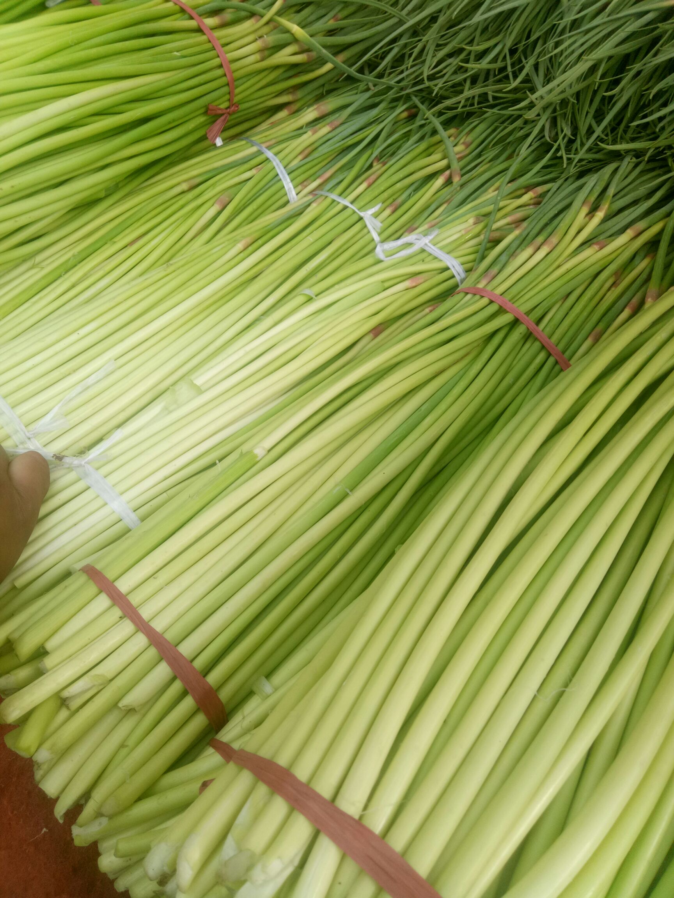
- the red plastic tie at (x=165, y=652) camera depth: 14.3 inches
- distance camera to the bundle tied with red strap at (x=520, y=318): 18.5 inches
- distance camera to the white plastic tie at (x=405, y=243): 20.8 inches
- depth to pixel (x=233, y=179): 21.7 inches
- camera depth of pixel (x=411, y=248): 20.5 inches
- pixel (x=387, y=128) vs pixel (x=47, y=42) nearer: pixel (x=47, y=42)
